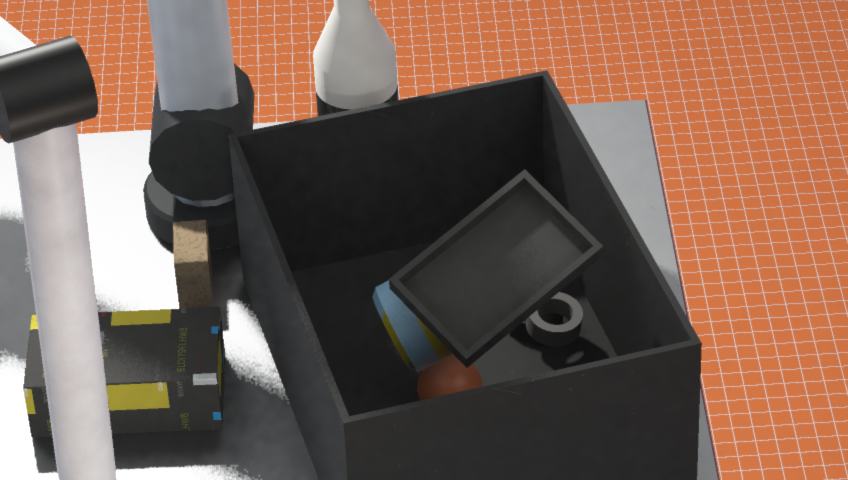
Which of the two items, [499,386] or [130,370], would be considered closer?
[499,386]

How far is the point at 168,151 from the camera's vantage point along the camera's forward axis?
8.458 ft

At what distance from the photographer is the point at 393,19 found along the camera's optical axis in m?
4.469

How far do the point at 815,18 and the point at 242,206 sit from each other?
2098 millimetres

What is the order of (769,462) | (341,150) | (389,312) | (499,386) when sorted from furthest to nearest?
(769,462) > (341,150) > (389,312) > (499,386)

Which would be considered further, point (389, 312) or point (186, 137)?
point (186, 137)

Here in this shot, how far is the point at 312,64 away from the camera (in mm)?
4381

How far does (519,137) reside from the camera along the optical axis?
8.496 ft

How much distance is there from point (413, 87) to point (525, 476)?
2077 mm

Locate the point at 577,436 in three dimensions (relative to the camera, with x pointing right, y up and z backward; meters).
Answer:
(0.125, -0.160, -2.283)

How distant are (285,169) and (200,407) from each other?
0.243 m

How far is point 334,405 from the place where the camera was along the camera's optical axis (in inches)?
87.62

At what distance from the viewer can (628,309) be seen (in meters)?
2.431

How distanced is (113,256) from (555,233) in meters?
0.482

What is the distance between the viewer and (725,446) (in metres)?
3.674

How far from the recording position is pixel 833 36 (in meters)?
4.388

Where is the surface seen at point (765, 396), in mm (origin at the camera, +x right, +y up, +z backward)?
(458, -210, -3747)
